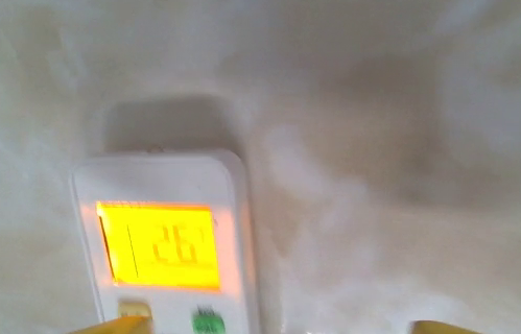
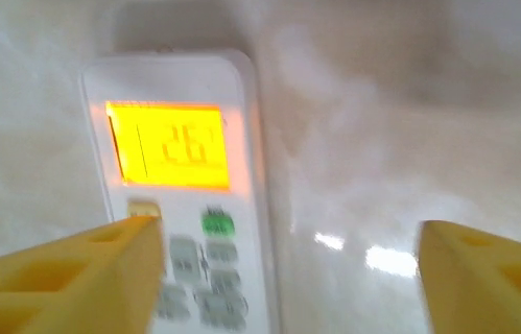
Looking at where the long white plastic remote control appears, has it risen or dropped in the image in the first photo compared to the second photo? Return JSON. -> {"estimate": "dropped"}
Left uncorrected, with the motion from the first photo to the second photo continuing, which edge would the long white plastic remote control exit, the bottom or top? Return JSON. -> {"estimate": "top"}
